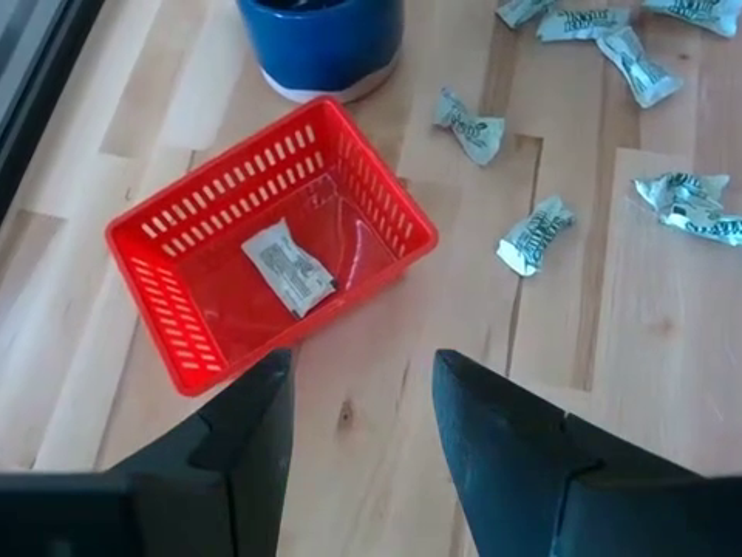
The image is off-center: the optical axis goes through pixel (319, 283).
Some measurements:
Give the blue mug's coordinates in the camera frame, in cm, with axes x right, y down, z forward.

(0.4, -14.0, 28.9)

